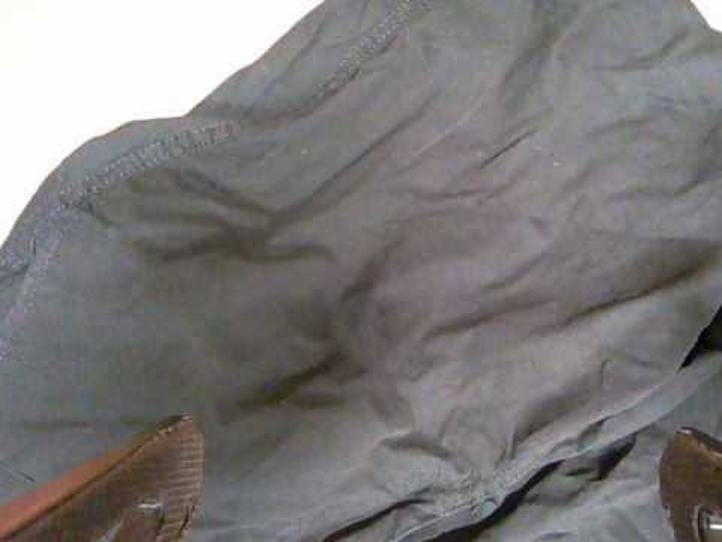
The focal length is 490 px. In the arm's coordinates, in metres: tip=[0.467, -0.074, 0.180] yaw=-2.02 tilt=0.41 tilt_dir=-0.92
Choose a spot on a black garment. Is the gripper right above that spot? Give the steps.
Black garment: pixel (397, 264)
Going straight down, the gripper lands at: (370, 302)
Error right in the picture ≈ 0.016 m
Error up in the picture ≈ 0.021 m
Picture right, in the arm's axes = (cos(yaw), sin(yaw)) = (cos(-2.02), sin(-2.02)) = (-0.434, -0.901)
Picture up, in the arm's axes = (-sin(yaw), cos(yaw)) = (0.901, -0.434)
Move = error right × picture right + error up × picture up = 0.016 × (-0.434, -0.901) + 0.021 × (0.901, -0.434) = (0.012, -0.024) m
Goal = tip + move = (0.467, -0.074) + (0.012, -0.024) = (0.479, -0.098) m
Length of the move = √(0.012² + (-0.024)²) = 0.027 m
Lined up (within 0.02 m)? 0.027 ≥ 0.02, so no
